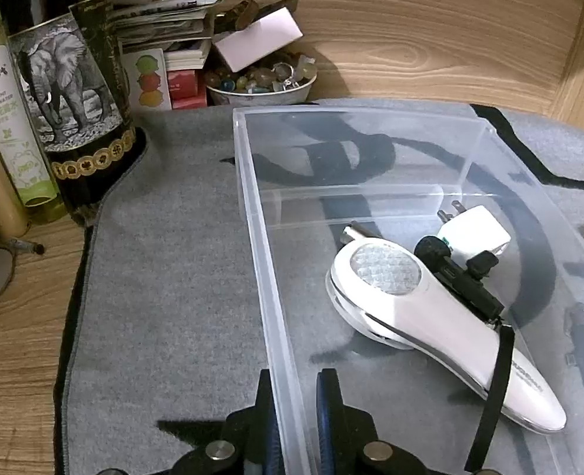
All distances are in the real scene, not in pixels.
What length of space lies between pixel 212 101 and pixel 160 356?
0.232 metres

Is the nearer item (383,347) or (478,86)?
(383,347)

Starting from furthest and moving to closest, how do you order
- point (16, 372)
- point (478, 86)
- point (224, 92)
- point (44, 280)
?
point (478, 86) → point (224, 92) → point (44, 280) → point (16, 372)

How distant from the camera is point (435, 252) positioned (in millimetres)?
193

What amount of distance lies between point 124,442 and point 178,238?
129 millimetres

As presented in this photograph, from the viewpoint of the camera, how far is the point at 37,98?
165 mm

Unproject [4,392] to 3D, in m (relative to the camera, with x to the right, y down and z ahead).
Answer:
(-0.178, 0.086, 0.154)

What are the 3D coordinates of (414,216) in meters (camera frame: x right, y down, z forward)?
(0.085, -0.016, 0.243)

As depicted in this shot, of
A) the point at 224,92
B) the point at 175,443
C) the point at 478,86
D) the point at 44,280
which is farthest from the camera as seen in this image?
the point at 478,86

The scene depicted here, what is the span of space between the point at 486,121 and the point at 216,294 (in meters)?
0.200

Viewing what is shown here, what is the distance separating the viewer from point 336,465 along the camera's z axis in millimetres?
69

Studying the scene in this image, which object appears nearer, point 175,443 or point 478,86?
point 175,443

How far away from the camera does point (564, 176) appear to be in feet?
1.042

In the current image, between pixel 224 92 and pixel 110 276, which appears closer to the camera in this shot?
pixel 110 276

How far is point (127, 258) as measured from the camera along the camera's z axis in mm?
211

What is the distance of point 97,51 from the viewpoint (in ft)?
0.560

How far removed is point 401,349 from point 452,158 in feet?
0.438

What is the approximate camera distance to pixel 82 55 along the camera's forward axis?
0.163 metres

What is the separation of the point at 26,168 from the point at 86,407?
18.7 centimetres

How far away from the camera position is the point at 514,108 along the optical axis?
0.457m

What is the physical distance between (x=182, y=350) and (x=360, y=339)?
9.2cm

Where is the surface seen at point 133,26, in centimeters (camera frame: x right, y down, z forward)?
(-11.5, -16.0, 21.5)

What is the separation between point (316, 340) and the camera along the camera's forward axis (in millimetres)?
178
